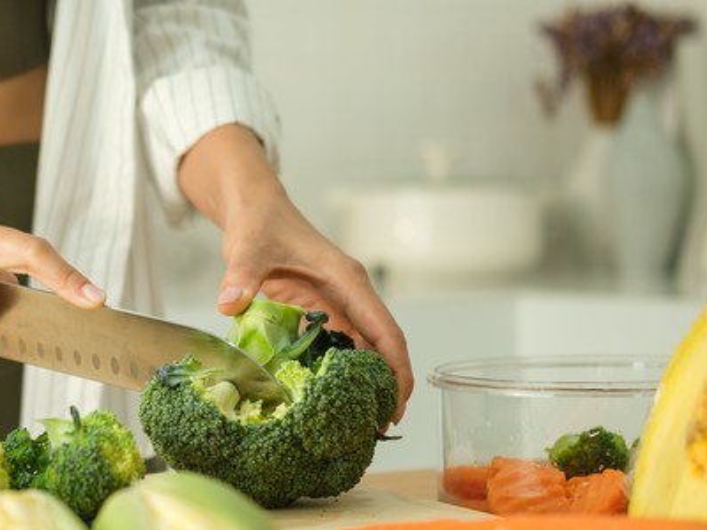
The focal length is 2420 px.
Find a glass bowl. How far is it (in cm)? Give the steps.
Location: (532, 423)
Edges: (442, 453), (653, 400)
Apparent size = sqrt((653 - 442)^2 + (453 - 400)^2) = 218 px
Actual size: about 11.7 cm
Depth = focal length * actual size / apparent size = 2420 * 11.7 / 218 = 129.9 cm
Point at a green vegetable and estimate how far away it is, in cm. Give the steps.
Location: (274, 430)
Edges: (142, 426), (396, 396)
Apparent size = sqrt((396 - 142)^2 + (426 - 396)^2) = 256 px
Actual size: about 13.7 cm
Depth = focal length * actual size / apparent size = 2420 * 13.7 / 256 = 129.5 cm
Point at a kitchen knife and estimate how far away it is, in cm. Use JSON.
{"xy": [89, 338], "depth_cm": 137.1}
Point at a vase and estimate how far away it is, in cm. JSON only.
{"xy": [704, 142], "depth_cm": 283.9}
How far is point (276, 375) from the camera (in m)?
1.330
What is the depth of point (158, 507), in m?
1.026
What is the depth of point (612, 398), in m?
1.289
